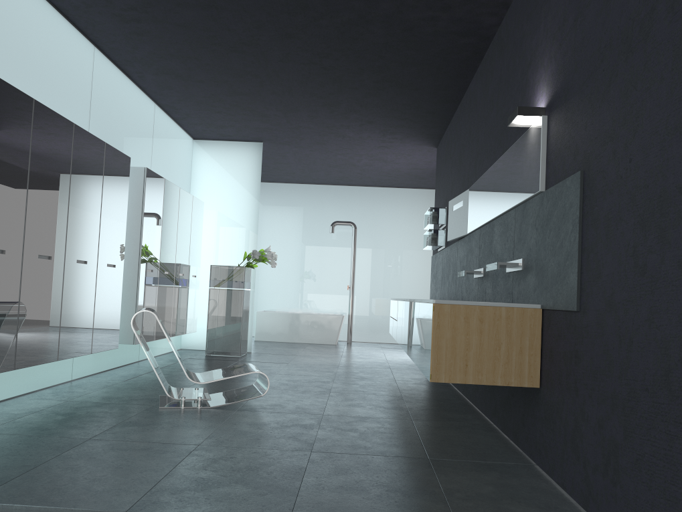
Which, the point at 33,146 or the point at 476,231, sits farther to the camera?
the point at 476,231

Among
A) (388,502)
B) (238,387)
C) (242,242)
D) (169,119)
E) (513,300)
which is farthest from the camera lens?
(242,242)

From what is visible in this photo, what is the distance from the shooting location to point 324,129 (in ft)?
32.0

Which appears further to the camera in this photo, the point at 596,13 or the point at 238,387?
the point at 238,387

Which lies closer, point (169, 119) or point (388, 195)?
point (169, 119)

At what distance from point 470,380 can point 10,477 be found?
281cm

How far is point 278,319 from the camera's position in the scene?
13132 millimetres

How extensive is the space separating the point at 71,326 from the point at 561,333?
4437 millimetres

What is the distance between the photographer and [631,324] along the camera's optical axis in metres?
2.70

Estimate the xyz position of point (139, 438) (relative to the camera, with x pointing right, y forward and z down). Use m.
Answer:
(-1.43, 4.19, 1.29)

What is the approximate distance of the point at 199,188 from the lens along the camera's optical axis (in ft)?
35.1

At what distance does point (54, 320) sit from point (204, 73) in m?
3.71

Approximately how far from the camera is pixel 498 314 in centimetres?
400

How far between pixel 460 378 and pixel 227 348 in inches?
249

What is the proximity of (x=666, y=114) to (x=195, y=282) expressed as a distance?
835 centimetres

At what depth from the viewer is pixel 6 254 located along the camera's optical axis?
4.58m

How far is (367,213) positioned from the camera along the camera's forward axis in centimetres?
1443

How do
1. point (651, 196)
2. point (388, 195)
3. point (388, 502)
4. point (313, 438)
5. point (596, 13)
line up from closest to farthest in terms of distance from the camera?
point (651, 196) → point (388, 502) → point (596, 13) → point (313, 438) → point (388, 195)

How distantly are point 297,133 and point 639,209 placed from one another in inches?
311

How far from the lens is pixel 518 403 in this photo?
450 centimetres

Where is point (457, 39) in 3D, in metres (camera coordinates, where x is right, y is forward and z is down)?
(1.20, 6.18, -2.24)

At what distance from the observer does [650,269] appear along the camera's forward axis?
8.35ft

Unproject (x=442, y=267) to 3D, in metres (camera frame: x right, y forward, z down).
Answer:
(1.53, 8.94, 0.17)
